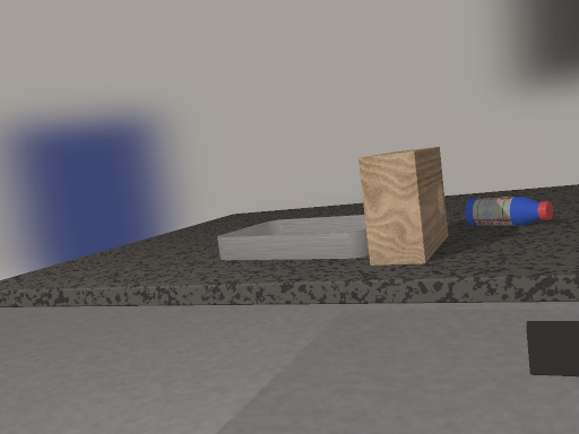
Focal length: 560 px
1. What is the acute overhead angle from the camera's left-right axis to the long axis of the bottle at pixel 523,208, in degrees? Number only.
46
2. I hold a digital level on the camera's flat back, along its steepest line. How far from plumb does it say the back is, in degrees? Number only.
6
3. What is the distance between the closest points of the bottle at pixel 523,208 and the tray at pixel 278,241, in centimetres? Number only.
11.4
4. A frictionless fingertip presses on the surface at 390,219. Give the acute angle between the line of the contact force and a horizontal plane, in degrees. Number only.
0
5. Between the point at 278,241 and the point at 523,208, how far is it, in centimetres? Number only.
41.4
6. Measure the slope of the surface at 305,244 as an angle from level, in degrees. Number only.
90
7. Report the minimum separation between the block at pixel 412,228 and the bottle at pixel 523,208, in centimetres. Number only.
8.6
